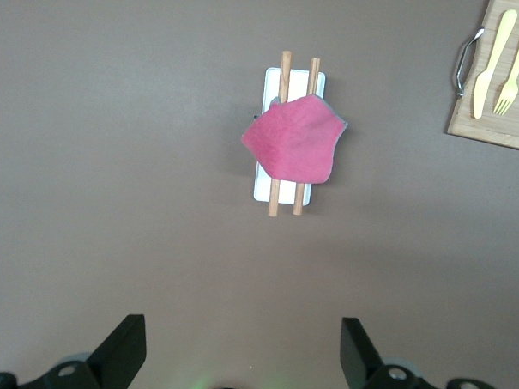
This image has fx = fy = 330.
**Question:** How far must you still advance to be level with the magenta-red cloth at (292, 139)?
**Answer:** about 33.1 cm

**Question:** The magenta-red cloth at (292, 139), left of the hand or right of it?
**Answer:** right

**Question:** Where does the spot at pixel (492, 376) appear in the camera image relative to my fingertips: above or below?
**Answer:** below

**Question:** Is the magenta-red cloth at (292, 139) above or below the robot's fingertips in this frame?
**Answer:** above

